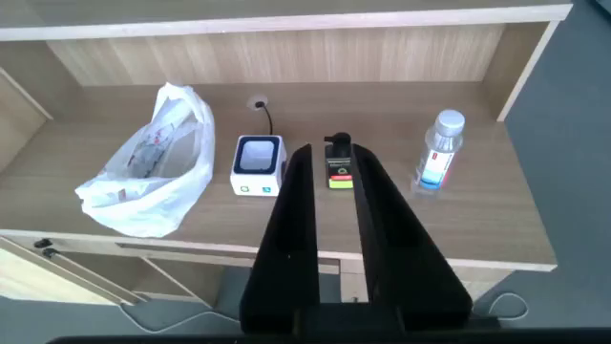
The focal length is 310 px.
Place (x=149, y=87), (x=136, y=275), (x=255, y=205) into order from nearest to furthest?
(x=255, y=205) < (x=149, y=87) < (x=136, y=275)

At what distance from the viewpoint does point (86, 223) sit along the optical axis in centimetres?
58.1

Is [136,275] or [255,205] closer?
[255,205]

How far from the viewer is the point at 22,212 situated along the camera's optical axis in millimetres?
611

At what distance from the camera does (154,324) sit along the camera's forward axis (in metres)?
1.056

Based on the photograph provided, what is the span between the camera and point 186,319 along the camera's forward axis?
1.057 meters

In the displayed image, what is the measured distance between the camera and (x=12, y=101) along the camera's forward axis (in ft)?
2.401

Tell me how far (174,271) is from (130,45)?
64.9 cm

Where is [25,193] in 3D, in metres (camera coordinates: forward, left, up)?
(0.637, 0.578, -0.049)

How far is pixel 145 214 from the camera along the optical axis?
541mm

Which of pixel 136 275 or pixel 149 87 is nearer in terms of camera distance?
pixel 149 87

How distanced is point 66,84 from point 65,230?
0.466m

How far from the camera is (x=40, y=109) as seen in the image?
778mm

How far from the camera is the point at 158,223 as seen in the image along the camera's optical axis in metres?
0.547

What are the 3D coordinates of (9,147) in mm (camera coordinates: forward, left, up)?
(716, 688, 52)

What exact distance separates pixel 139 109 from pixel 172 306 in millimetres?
719

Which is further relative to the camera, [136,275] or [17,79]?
[136,275]

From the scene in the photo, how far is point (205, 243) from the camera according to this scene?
1.760 ft

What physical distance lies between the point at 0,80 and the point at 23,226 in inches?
14.51

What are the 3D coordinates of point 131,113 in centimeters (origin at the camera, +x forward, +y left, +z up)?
(73.6, 41.1, 13.6)

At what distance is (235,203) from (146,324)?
0.795 meters

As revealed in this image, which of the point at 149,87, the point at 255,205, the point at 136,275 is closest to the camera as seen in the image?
the point at 255,205

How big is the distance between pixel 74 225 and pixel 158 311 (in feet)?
2.092
